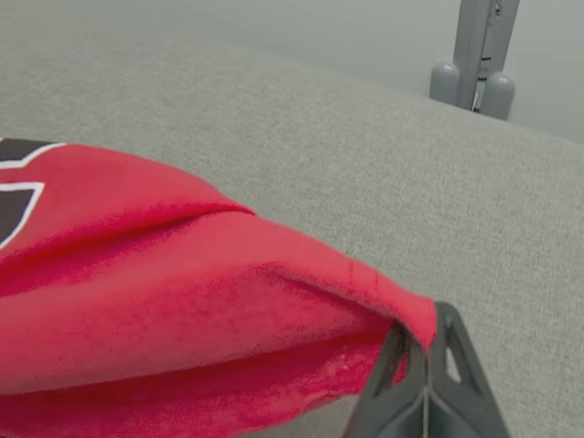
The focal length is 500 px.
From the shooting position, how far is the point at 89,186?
0.165m

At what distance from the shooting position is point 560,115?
575 mm

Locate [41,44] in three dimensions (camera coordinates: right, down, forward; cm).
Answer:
(-19.3, -13.8, 45.4)

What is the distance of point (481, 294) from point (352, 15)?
48.7 centimetres

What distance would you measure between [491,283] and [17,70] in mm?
376

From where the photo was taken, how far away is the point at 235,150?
33.9cm

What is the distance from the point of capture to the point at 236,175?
0.321m

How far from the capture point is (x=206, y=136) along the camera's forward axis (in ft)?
1.152

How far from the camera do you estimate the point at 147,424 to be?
17.0cm

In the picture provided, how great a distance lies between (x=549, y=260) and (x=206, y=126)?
9.40 inches

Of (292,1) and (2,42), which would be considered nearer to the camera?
(2,42)

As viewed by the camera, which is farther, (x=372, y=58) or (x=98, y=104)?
(x=372, y=58)

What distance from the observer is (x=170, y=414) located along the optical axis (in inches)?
6.48

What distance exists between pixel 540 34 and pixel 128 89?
0.428 meters

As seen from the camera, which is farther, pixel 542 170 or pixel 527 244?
pixel 542 170

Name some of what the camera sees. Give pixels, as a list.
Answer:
- garment [79, 296]

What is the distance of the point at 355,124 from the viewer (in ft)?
1.177

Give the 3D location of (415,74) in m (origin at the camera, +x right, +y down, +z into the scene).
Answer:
(0.161, -0.191, 0.645)
